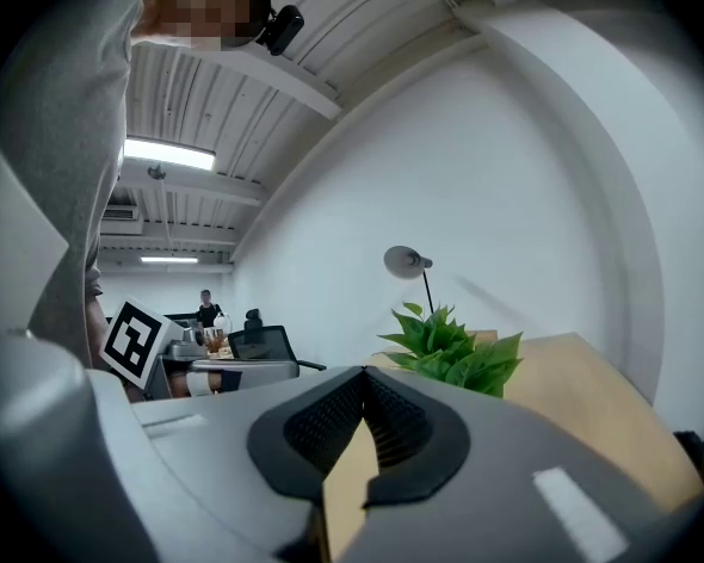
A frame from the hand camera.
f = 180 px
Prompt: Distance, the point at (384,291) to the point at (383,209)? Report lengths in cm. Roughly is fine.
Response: 53 cm

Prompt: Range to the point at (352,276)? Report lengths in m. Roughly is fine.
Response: 1.29 m

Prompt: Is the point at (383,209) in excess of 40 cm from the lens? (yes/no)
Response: Yes

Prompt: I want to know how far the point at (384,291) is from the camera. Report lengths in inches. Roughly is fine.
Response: 44 in

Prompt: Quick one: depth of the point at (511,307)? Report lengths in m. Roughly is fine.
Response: 0.63 m

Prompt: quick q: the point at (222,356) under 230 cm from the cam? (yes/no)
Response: Yes

